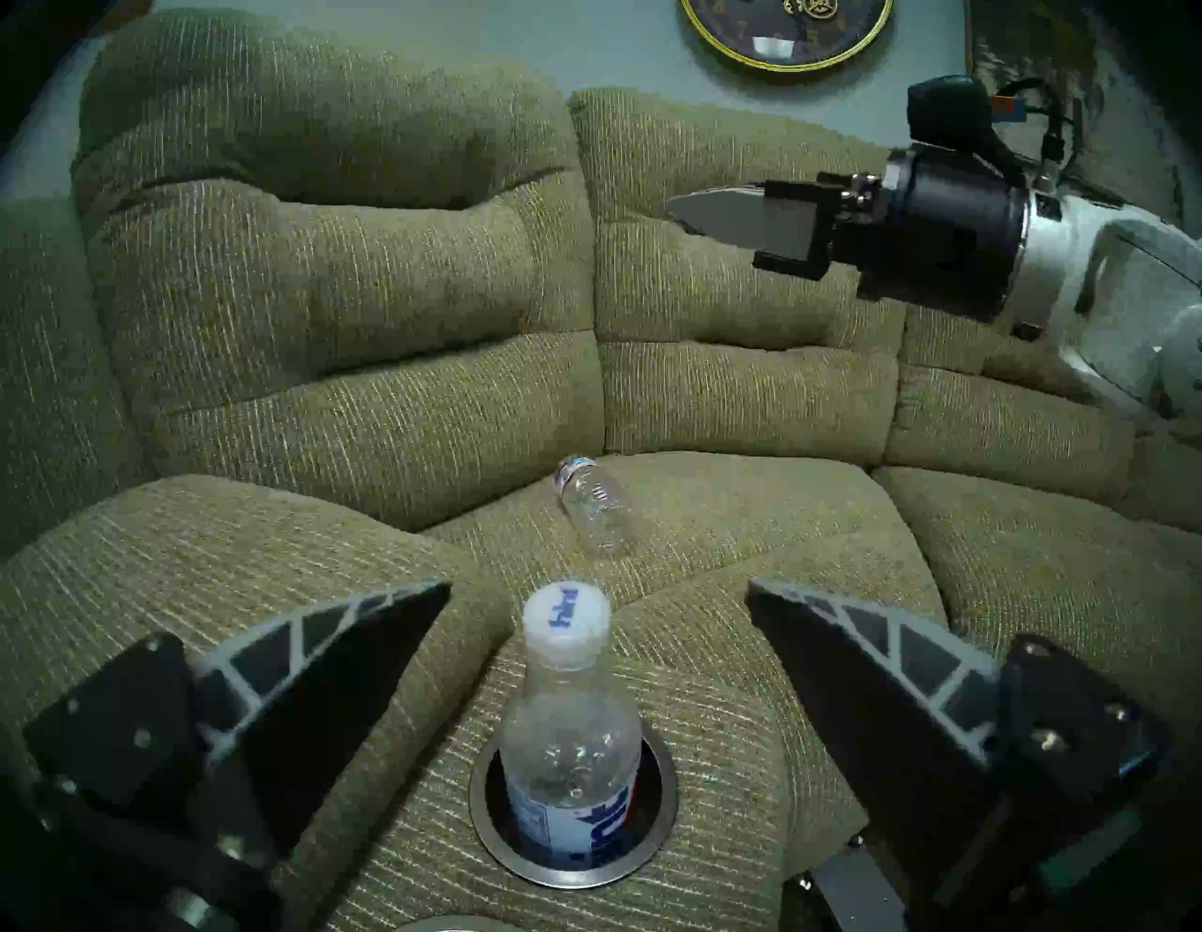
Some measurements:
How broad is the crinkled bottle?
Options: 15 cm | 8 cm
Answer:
8 cm
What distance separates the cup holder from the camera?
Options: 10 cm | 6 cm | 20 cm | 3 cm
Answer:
20 cm
